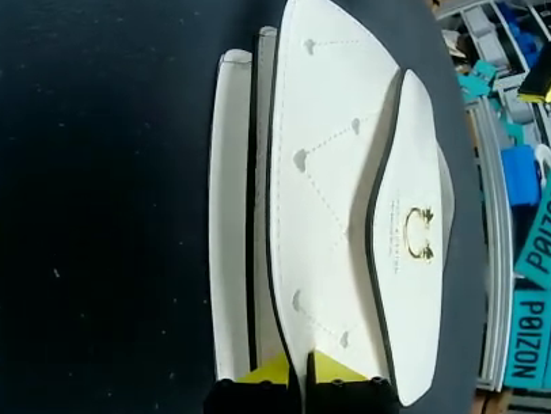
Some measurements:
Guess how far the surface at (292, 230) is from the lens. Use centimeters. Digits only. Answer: 9.5
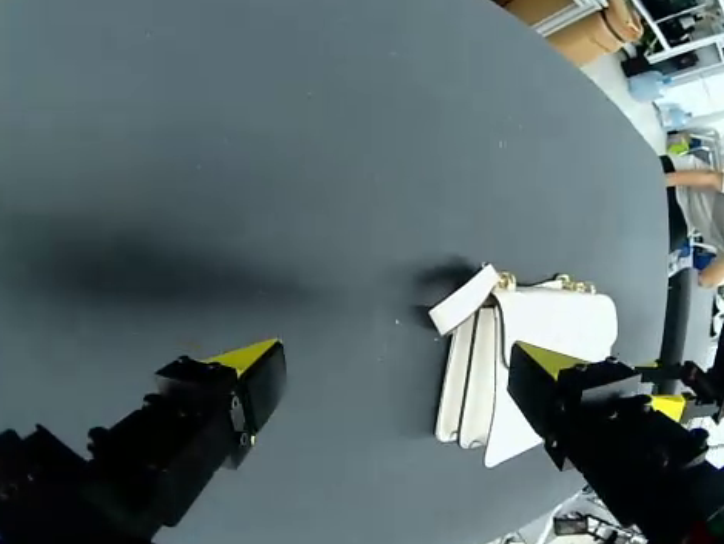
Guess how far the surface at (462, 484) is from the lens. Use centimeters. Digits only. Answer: 27.0
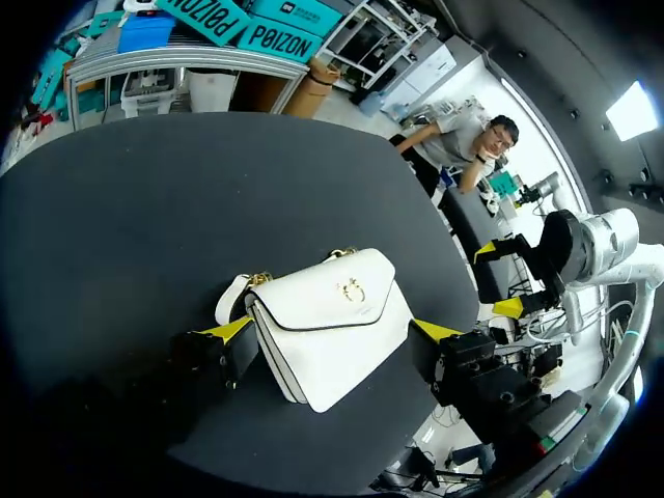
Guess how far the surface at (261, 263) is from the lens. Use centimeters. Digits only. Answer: 25.9
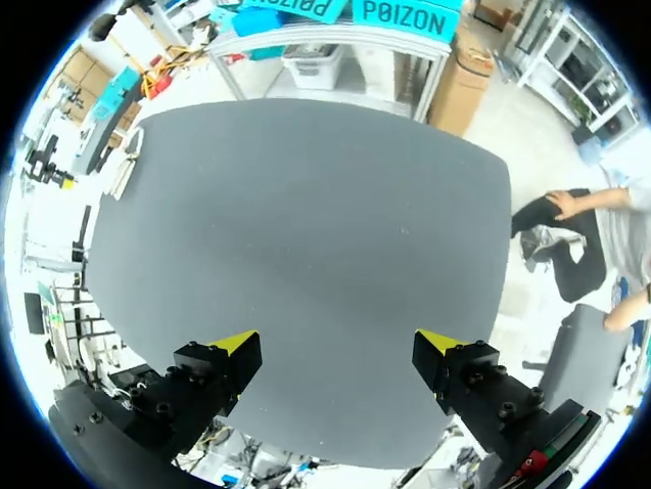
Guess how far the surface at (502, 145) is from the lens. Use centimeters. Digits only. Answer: 107.6
